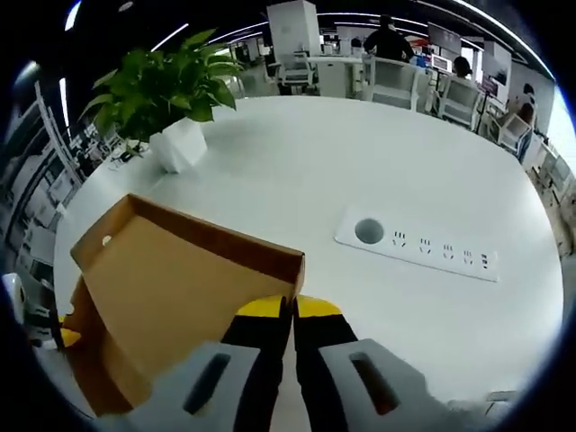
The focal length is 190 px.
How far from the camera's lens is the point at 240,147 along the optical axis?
44.4 centimetres

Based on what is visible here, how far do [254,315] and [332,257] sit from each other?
164 millimetres

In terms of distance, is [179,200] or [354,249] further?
[179,200]

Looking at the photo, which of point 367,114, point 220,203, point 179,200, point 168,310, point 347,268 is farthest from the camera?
point 367,114

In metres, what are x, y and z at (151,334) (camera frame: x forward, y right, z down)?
(0.119, -0.134, 0.118)

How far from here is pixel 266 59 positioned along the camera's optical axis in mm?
3878

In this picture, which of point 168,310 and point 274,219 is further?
point 274,219

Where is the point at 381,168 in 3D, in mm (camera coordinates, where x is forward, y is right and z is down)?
(326, 175, -85)

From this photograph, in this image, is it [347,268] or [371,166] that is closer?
[347,268]

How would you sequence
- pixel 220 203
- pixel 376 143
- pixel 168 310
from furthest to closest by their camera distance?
1. pixel 376 143
2. pixel 220 203
3. pixel 168 310

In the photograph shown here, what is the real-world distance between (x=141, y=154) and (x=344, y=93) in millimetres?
2701

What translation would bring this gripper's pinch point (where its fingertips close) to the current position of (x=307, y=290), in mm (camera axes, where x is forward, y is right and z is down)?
(80, 10, 35)

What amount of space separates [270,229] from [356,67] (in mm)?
3286

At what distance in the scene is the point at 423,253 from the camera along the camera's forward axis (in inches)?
8.21

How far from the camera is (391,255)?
21.8 cm

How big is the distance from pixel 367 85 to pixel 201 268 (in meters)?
1.941

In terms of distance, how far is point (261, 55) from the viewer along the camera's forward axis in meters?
3.796

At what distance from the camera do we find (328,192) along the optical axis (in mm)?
304

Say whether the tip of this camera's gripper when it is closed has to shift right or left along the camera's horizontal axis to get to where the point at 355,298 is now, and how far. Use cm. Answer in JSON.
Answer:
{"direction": "right", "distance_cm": 6.5}

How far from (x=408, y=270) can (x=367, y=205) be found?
117 millimetres

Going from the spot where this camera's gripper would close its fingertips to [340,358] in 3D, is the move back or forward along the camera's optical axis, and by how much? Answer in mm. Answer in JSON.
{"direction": "back", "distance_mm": 79}

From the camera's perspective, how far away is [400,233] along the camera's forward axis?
235 millimetres

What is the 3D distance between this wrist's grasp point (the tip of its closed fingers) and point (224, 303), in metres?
0.076

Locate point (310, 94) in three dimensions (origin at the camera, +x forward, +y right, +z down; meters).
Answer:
(2.660, 0.353, -1.926)

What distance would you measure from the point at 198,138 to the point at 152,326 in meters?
0.427

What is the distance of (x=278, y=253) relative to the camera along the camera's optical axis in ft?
0.472

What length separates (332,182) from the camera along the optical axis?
0.319 meters
